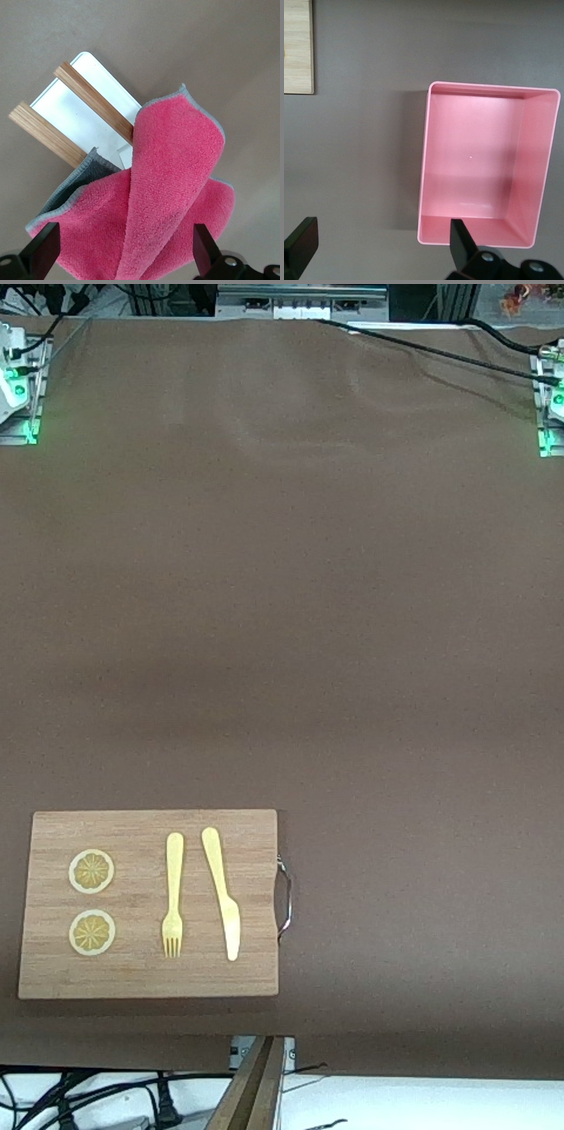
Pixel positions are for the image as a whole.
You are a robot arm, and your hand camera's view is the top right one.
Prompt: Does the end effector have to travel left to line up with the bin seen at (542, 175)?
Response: No

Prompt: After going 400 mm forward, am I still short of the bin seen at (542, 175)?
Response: No

